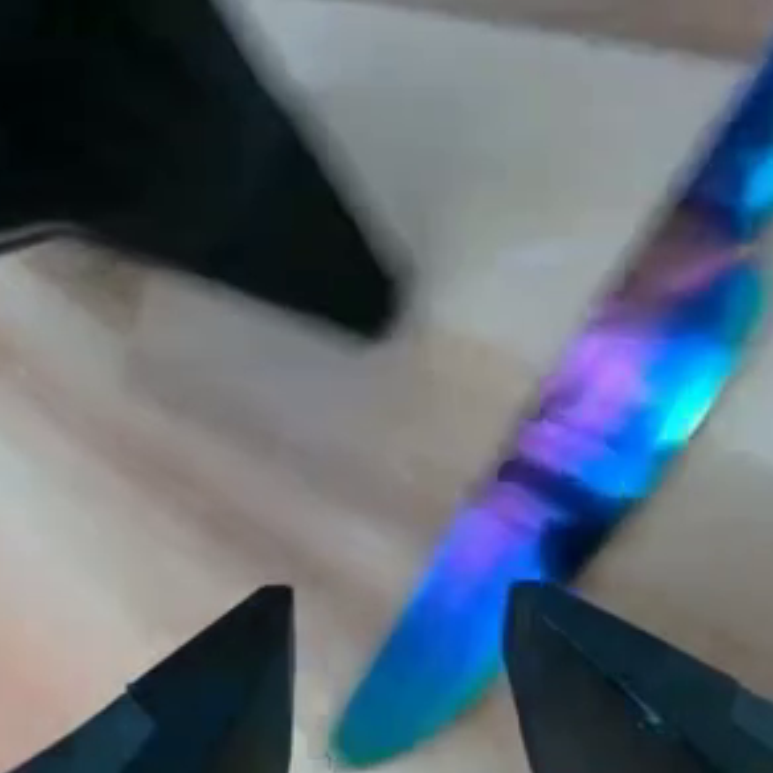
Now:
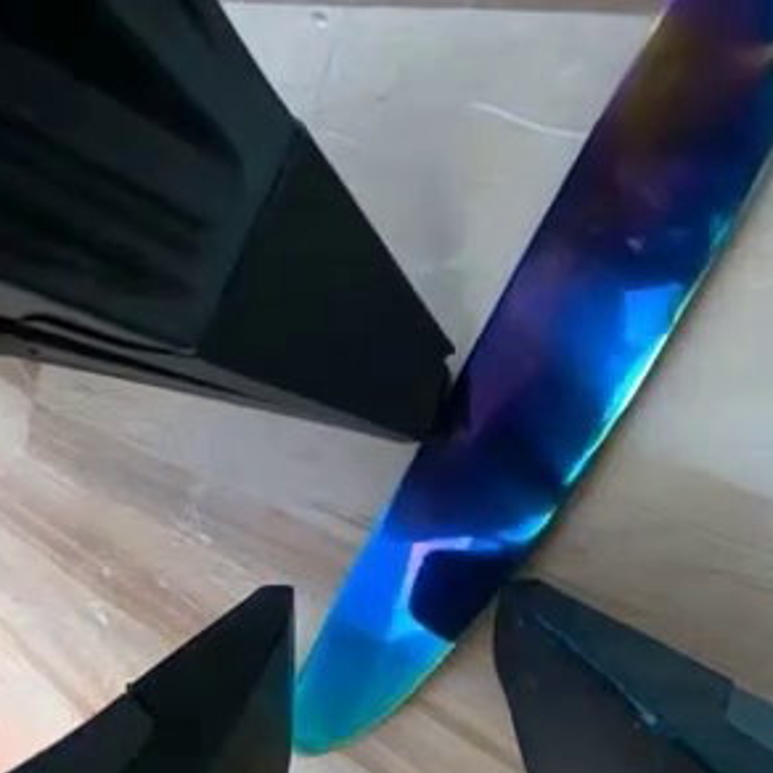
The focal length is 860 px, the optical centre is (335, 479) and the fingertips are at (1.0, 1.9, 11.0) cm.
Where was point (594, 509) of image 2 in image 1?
[674, 512]
